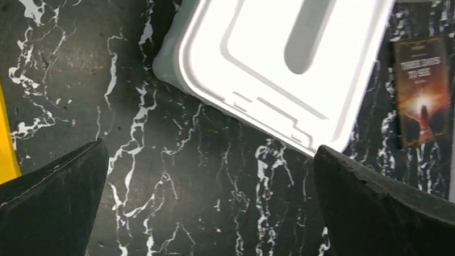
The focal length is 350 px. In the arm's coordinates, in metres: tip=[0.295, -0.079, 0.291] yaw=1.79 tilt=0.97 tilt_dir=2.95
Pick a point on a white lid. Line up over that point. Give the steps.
White lid: at (260, 6)
Spot straight below the gripper: (84, 116)
Gap right in the image ≈ 0.119 m
Gap up in the image ≈ 0.103 m
Image right, in the arm's axes = (cos(yaw), sin(yaw)) = (cos(1.79), sin(1.79)) = (-0.217, 0.976)
Image up, in the arm's axes = (-sin(yaw), cos(yaw)) = (-0.976, -0.217)
Move = gap right × image right + gap up × image up = 0.119 × (-0.217, 0.976) + 0.103 × (-0.976, -0.217) = (-0.126, 0.094) m
Target = tip + move = (0.295, -0.079) + (-0.126, 0.094) = (0.169, 0.015) m
Distance to move = √((-0.126)² + 0.094²) = 0.157 m
Lined up before moving (within 0.02 m)? 0.157 ≥ 0.02, so no
